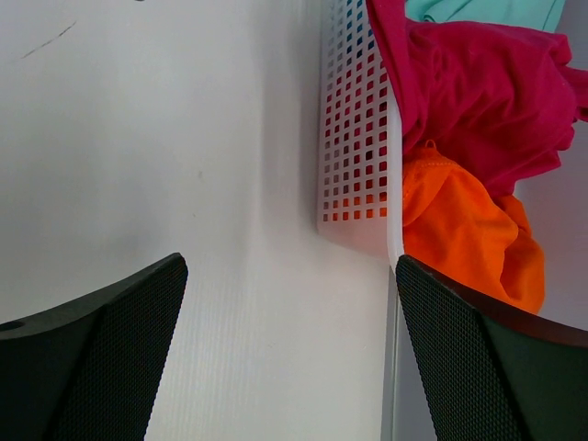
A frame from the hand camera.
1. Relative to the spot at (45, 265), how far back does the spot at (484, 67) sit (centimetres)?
Approx. 6 cm
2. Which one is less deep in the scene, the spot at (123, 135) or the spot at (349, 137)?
The spot at (123, 135)
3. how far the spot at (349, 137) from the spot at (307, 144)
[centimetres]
Approx. 5 cm
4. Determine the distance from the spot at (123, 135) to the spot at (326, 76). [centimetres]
Approx. 18 cm
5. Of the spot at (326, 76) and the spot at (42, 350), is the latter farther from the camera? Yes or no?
No
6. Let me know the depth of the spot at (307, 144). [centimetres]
Approx. 32 cm
